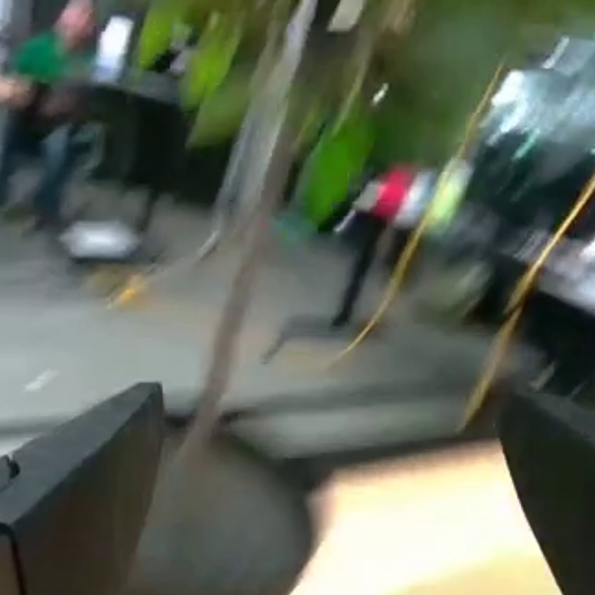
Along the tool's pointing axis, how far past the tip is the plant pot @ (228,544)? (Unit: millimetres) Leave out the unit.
105
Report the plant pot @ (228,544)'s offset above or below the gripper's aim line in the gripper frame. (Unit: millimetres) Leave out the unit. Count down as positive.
126
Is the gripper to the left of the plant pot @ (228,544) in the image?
No
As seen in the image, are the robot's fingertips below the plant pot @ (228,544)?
No
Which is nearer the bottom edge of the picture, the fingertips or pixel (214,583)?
Pixel (214,583)
